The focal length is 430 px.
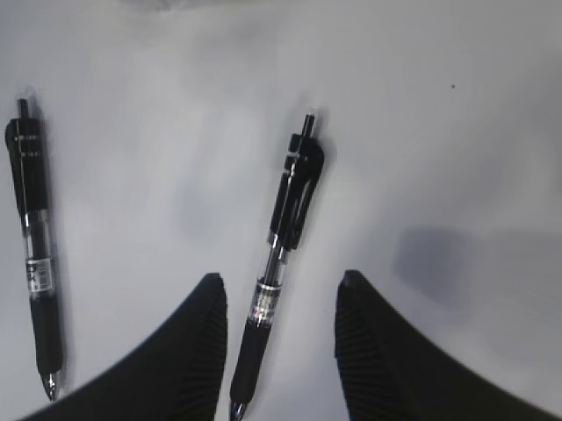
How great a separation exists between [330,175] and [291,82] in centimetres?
4.4

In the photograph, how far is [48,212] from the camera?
8.41 inches

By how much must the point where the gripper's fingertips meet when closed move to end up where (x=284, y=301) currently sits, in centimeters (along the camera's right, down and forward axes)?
(0.2, 2.4, 7.8)

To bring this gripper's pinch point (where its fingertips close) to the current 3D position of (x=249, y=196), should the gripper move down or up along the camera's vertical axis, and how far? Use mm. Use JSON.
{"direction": "up", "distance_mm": 24}

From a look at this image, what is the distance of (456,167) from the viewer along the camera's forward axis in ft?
0.584

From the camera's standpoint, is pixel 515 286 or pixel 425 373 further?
pixel 515 286

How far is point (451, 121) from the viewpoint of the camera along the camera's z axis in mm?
176

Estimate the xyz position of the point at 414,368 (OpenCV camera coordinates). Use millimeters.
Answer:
(22, 29, 72)

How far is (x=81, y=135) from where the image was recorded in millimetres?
205

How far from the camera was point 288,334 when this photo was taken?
201 millimetres

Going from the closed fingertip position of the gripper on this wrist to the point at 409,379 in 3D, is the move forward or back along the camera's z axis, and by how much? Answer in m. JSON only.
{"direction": "back", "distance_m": 0.052}

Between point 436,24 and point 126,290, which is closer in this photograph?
point 436,24

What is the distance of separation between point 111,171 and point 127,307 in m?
0.067

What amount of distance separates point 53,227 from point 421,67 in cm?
18.7

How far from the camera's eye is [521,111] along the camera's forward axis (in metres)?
0.171

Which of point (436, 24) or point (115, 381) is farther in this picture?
point (436, 24)

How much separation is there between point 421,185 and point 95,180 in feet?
0.492

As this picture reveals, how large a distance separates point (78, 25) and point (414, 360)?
0.199 meters

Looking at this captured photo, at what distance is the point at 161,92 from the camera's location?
0.196 m

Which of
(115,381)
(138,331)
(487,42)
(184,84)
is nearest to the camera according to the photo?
(115,381)

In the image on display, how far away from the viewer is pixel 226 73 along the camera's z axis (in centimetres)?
18.9

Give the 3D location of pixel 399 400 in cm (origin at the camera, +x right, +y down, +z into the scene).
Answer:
(1.7, 3.1, 6.4)

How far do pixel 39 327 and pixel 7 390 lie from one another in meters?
0.055

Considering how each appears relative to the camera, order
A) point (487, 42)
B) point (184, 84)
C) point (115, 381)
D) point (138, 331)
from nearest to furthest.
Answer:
point (115, 381) → point (487, 42) → point (184, 84) → point (138, 331)

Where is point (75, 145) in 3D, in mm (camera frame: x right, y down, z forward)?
(-99, -23, 207)

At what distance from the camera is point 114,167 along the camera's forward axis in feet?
0.671

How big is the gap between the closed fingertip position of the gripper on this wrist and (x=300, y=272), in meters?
0.076
